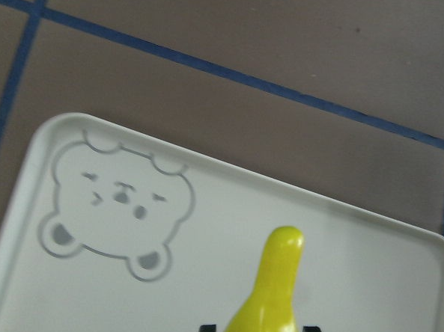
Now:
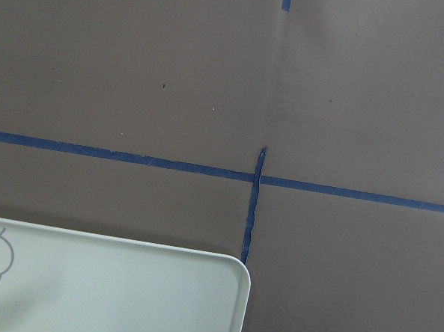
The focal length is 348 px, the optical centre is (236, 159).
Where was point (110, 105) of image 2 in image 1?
[302, 43]
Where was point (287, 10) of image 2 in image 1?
out of view
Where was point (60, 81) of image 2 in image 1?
[253, 10]
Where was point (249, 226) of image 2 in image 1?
out of view
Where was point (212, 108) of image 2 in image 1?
[407, 62]
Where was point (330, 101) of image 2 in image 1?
out of view
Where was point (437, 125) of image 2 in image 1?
out of view
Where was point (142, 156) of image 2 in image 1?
[333, 104]
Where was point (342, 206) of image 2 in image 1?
out of view
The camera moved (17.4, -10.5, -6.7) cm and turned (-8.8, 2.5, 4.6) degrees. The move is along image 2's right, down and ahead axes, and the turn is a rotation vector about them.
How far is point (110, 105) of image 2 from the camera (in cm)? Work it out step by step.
Same point in image 1: (302, 43)
Lens distortion: small
With the camera's turn undone = (302, 43) rotated by (8.8, -2.5, -4.6) degrees = (278, -24)
Parallax in x = 278 - 110 = 168 px
Pixels from centre = 278 - 236 = 42 px
Depth = (focal length × move right - pixels from centre × move ahead) / parallax = (348 × 17.4 - 42 × (-6.7)) / 168 = (6055.2 - (-281.4)) / 168 = 6336.6 / 168 = 37.7 cm
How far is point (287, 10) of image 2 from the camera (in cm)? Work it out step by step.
Same point in image 1: out of view, so can't triangulate
Depth ≈ 42.4 cm
